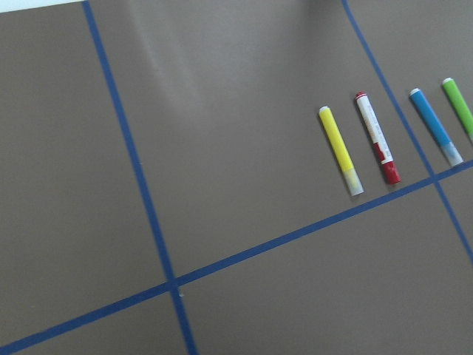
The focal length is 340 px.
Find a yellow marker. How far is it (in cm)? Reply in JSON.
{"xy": [350, 175], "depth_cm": 49.0}
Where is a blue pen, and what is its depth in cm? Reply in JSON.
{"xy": [417, 96], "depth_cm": 55.7}
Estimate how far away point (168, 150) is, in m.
0.424
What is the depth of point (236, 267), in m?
0.411
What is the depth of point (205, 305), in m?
0.390
